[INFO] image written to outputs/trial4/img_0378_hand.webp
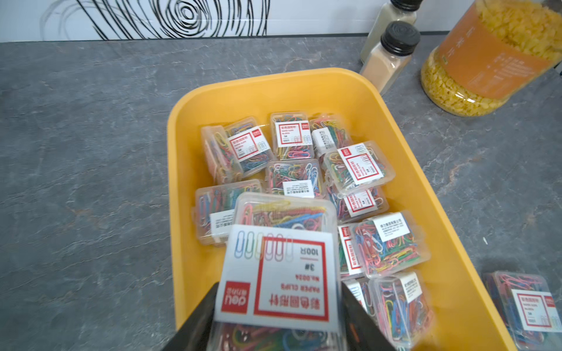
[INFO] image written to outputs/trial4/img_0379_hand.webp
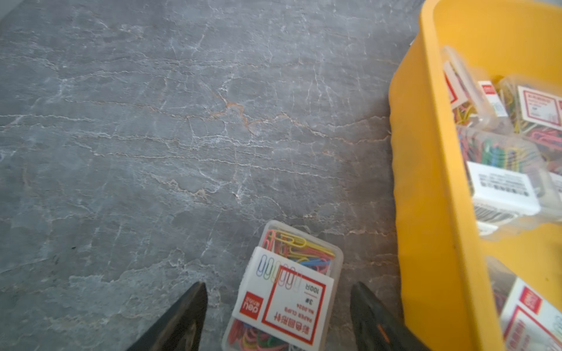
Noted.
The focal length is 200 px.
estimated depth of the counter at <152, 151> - 16.1 centimetres
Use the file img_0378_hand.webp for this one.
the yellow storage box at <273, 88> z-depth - 24.8 centimetres
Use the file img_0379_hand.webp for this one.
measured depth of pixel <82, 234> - 13.5 centimetres
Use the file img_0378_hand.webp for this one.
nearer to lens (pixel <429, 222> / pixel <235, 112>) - pixel <429, 222>
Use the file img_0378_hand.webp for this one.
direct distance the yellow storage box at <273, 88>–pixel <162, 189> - 18.6 centimetres
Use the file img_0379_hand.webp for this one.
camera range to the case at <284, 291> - 11.0 centimetres
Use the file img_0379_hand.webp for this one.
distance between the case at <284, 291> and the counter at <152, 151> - 14.2 centimetres
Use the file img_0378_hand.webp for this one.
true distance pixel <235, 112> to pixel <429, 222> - 25.1 centimetres
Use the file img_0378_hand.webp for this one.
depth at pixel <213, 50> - 35.0 centimetres
